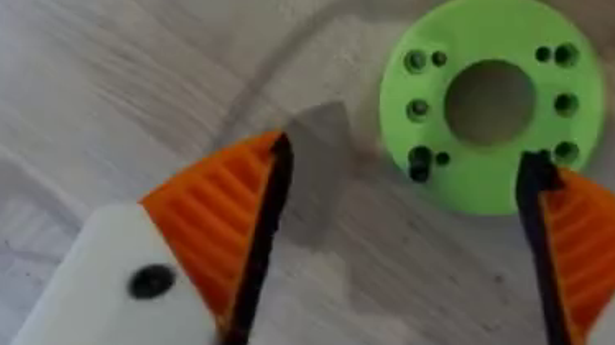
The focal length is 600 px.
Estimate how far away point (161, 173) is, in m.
0.268
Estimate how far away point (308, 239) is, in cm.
26.8
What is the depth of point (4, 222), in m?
0.277
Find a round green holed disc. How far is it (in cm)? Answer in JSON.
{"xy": [487, 28], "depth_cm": 22.9}
